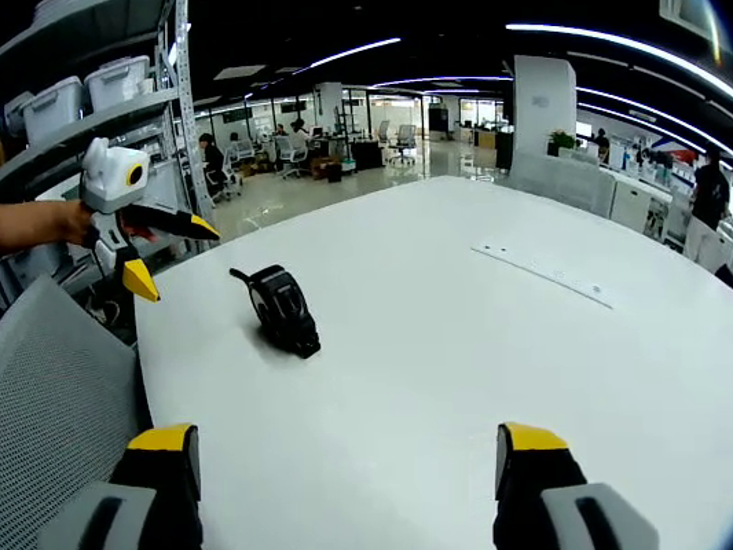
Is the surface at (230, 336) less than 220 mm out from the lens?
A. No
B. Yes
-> A.
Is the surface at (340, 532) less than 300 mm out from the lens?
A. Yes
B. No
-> A.
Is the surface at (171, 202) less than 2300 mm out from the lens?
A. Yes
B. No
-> A.
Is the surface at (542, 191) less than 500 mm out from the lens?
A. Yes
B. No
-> B.
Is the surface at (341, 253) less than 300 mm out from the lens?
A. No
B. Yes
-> A.
